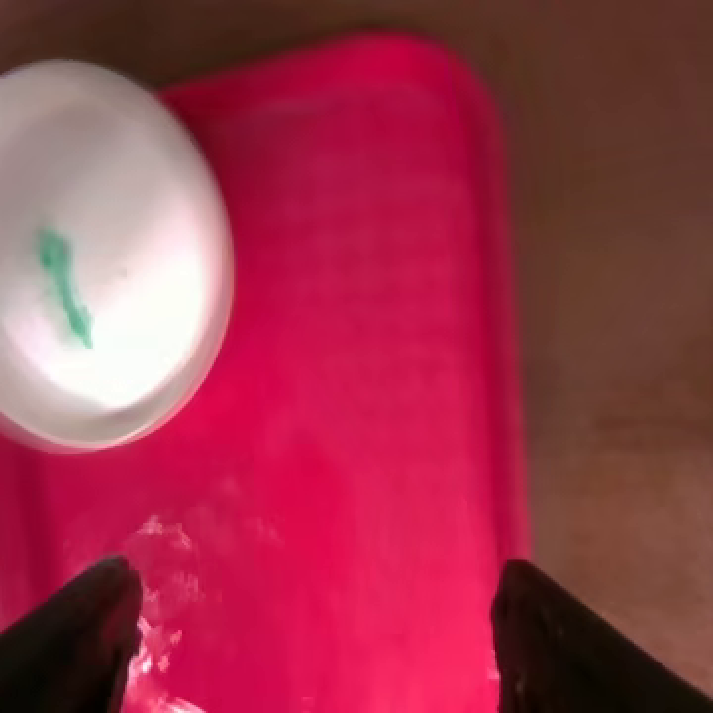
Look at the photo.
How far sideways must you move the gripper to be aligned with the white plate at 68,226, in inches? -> left: 5.2 inches
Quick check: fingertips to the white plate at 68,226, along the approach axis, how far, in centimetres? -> about 27.0 centimetres
